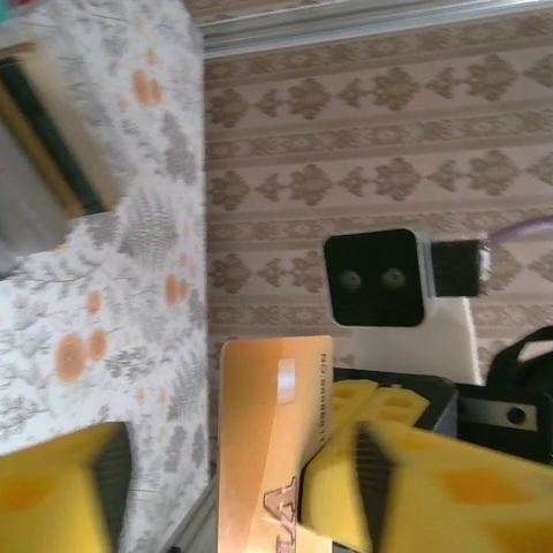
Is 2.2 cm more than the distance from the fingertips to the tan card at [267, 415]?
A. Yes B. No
A
